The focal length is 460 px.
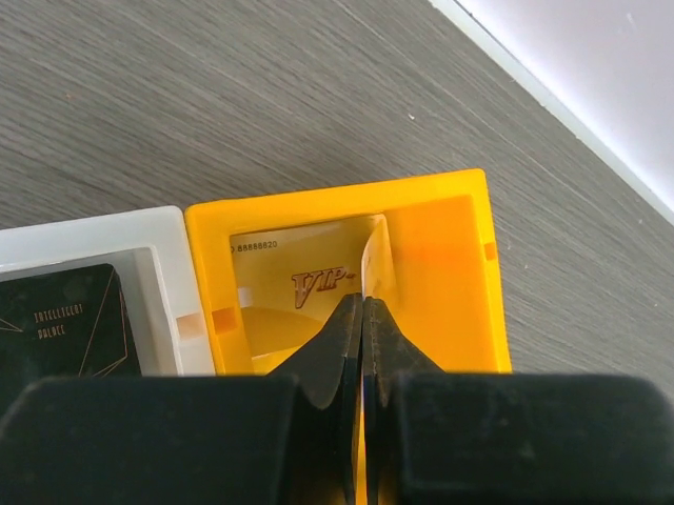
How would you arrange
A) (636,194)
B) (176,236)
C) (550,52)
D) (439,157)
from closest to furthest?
(176,236), (439,157), (550,52), (636,194)

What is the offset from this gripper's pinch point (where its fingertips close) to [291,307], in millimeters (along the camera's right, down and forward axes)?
(-28, 6, 61)

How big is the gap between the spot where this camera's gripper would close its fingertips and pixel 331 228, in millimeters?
74

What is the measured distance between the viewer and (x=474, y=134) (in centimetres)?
28.7

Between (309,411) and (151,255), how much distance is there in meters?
0.102

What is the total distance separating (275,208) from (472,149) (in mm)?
184

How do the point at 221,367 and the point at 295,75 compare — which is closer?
the point at 221,367

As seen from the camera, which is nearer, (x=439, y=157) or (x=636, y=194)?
(x=439, y=157)

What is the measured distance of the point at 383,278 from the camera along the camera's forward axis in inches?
9.25

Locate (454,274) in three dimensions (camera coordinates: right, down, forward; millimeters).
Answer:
(53, 10, 202)

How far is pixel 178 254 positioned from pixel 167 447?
0.107 metres

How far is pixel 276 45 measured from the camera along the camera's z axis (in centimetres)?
23.0

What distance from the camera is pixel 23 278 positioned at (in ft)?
0.544

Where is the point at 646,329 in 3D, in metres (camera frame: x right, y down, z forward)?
(0.268, 0.067, 0.373)

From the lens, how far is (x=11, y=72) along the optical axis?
7.20 inches

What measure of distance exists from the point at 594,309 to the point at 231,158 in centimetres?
29.3

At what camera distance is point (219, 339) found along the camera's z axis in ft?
0.450

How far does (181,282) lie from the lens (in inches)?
5.23

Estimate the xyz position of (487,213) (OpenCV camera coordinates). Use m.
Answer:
(0.063, -0.017, 0.187)

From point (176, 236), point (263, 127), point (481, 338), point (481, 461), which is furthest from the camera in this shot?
point (263, 127)

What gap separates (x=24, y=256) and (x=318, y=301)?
0.122m

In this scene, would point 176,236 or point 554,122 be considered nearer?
point 176,236

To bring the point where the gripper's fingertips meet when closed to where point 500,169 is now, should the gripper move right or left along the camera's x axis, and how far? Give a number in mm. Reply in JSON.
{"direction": "right", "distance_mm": 103}

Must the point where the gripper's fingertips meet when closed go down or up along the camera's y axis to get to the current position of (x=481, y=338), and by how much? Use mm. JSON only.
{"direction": "down", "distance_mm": 19}

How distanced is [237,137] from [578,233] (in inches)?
10.24

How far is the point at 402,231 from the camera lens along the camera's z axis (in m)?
0.229

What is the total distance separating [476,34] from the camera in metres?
0.290
